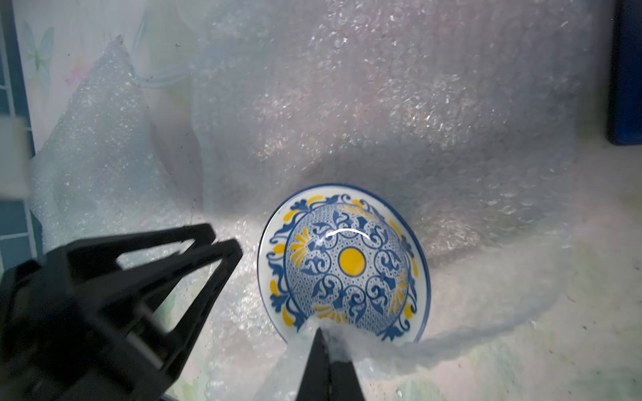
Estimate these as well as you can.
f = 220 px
**How far apart, point to point, are the surface at (x=398, y=387) and the surface at (x=245, y=136)? Reply in plain English.**
Taking depth into account, the surface at (x=398, y=387) and the surface at (x=245, y=136) are 265 millimetres apart.

**How far apart, point to point, are the surface at (x=445, y=199) and the surface at (x=554, y=342)? Reply in plain English.**
Taking depth into account, the surface at (x=445, y=199) and the surface at (x=554, y=342) are 116 millimetres apart.

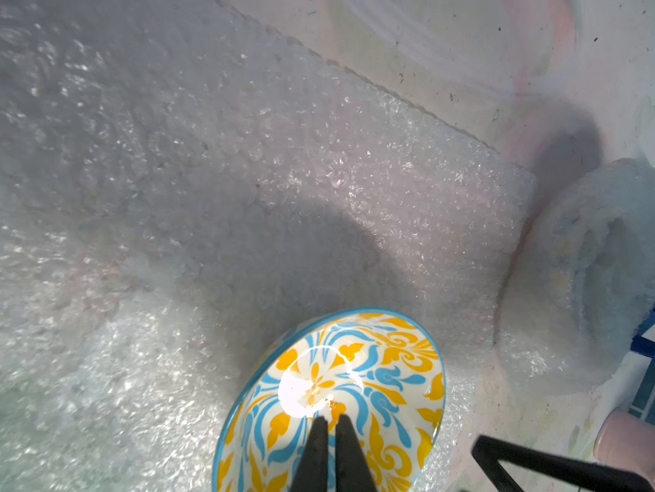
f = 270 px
**How far apart, point to point, are the surface at (x=520, y=58) and the surface at (x=304, y=360)? Reply in plain English.**
Taking depth into account, the surface at (x=520, y=58) and the surface at (x=304, y=360) are 247 millimetres apart.

**How far apart, point to point, are the surface at (x=362, y=132) and the surface at (x=445, y=451)? Reply in plain English.**
Taking depth into account, the surface at (x=362, y=132) and the surface at (x=445, y=451) are 278 millimetres apart.

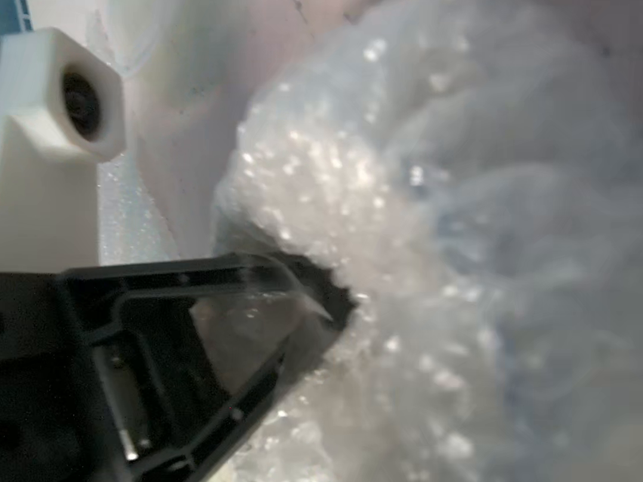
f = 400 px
**How far apart, point to point, are the surface at (x=602, y=6) and the surface at (x=162, y=278)? Reply in plain English.**
Taking depth into account, the surface at (x=602, y=6) and the surface at (x=162, y=278) are 113 millimetres apart.

**How far apart, point to point, are the surface at (x=89, y=433) and the surface at (x=21, y=132)? Reply in plain English.**
Taking depth into account, the surface at (x=89, y=433) and the surface at (x=21, y=132) are 82 millimetres apart.

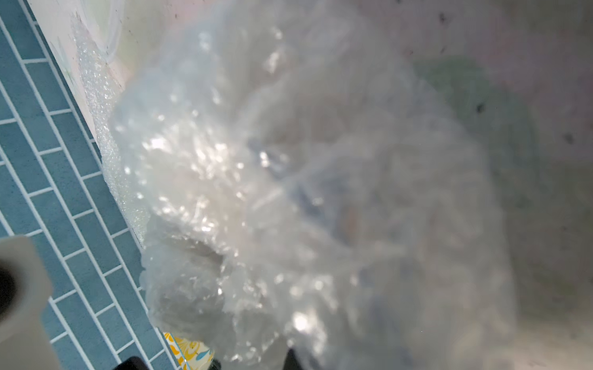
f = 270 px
**How far apart, point to point, are the surface at (x=477, y=77) and the surface at (x=468, y=42)? Reply in plain English.**
Taking depth into account, the surface at (x=477, y=77) and the surface at (x=468, y=42) are 8 millimetres apart.

**How far apart, point to point, are the surface at (x=36, y=347) and the surface at (x=503, y=125)? Reply in plain English.**
Taking depth into account, the surface at (x=36, y=347) and the surface at (x=503, y=125) are 174 millimetres apart.

